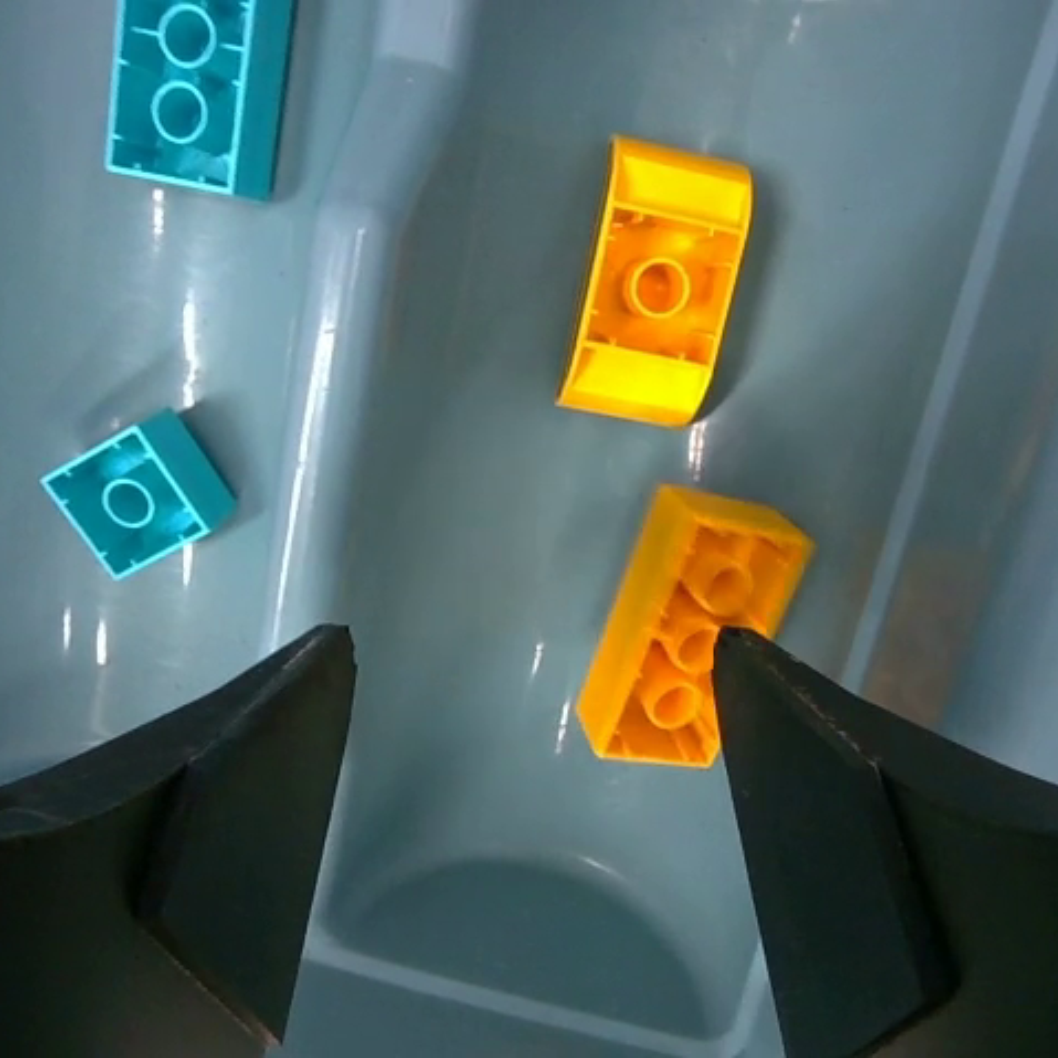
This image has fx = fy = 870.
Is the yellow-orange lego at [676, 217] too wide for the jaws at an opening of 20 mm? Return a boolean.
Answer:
true
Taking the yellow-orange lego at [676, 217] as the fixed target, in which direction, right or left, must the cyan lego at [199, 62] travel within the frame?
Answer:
right
